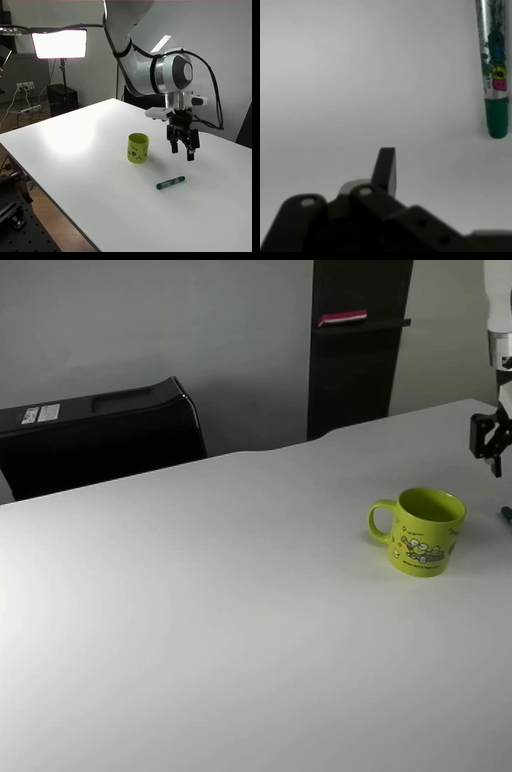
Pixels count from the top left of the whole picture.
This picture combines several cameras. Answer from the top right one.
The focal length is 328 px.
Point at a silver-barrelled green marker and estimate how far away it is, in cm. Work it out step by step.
Pixel: (493, 48)
Opposite edges: (480, 54), (506, 53)
Span in pixels = √((506 − 480)² + (54 − 53)²) = 26 px
True span ≈ 1.8 cm
Distance from the camera = focal length × true span / span in pixels = 328 × 1.8 / 26 = 22.7 cm
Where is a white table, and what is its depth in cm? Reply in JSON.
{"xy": [323, 79], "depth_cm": 30.7}
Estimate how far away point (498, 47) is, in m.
0.23
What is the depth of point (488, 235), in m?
0.10
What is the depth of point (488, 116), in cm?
25.6
